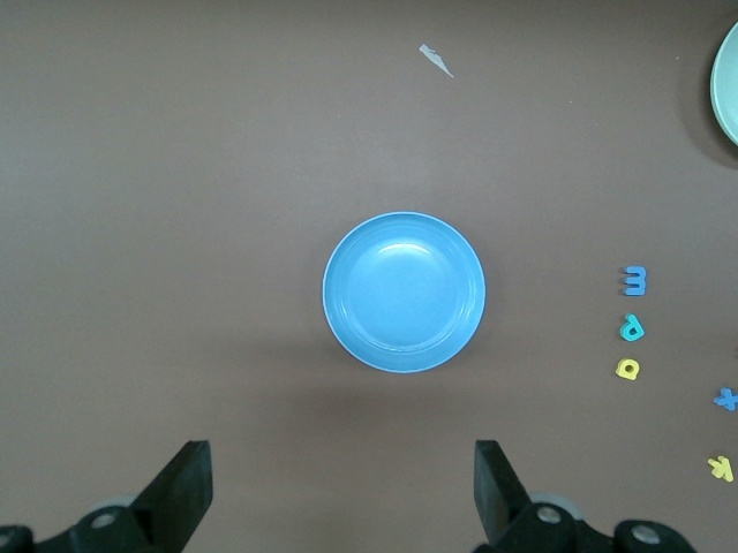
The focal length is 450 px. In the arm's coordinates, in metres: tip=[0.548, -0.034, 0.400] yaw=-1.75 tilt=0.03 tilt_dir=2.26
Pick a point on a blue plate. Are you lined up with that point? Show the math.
Blue plate: at (404, 290)
Spot straight below the gripper: (371, 295)
Error right in the image ≈ 0.041 m
Error up in the image ≈ 0.004 m
Image right, in the arm's axes = (cos(yaw), sin(yaw)) = (cos(-1.75), sin(-1.75)) = (-0.178, -0.984)
Image up, in the arm's axes = (-sin(yaw), cos(yaw)) = (0.984, -0.178)
Move = error right · image right + error up · image up = 0.041 · (-0.178, -0.984) + 0.004 · (0.984, -0.178) = (-0.003, -0.041) m
Target = tip + move = (0.548, -0.034) + (-0.003, -0.041) = (0.545, -0.075) m
Length of the move = √((-0.003)² + (-0.041)²) = 0.041 m
Lined up (within 0.02 m)? 0.041 ≥ 0.02, so no
